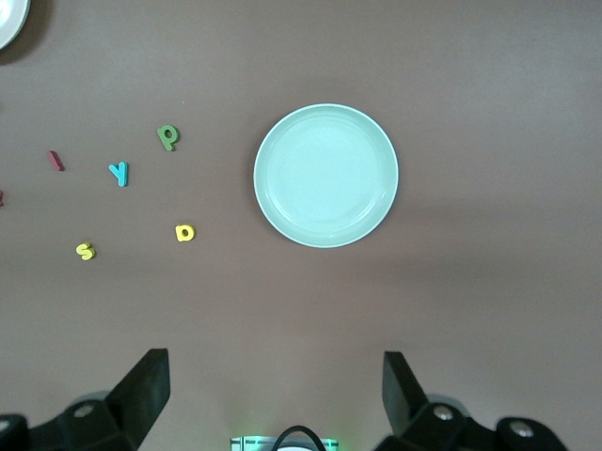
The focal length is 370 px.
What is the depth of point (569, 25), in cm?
47.1
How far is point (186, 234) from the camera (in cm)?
54.7
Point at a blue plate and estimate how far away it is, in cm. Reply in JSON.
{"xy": [326, 173], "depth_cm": 51.7}
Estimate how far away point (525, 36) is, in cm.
47.3
